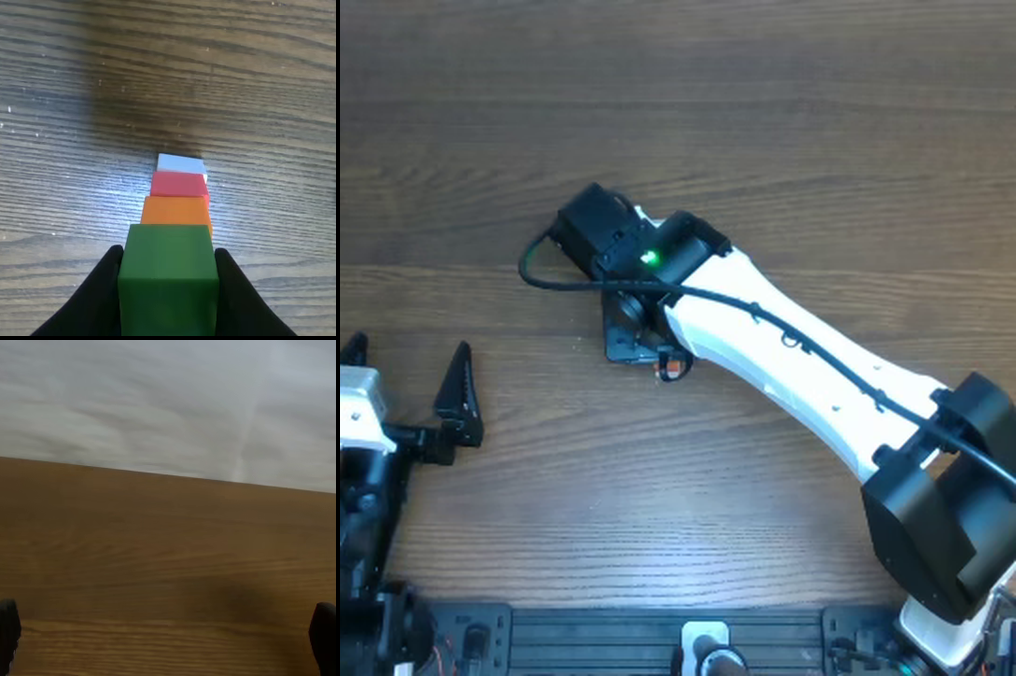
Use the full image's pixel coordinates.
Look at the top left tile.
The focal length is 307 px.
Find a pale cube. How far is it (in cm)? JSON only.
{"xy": [181, 164], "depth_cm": 16.9}
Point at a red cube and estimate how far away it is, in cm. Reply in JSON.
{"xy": [180, 184], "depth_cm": 14.2}
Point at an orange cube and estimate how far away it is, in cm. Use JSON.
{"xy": [177, 212], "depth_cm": 11.9}
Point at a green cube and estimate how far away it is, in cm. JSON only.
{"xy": [168, 275], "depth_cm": 7.7}
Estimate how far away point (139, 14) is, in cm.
15.7
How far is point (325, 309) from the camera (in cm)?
21.7
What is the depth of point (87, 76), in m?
0.168
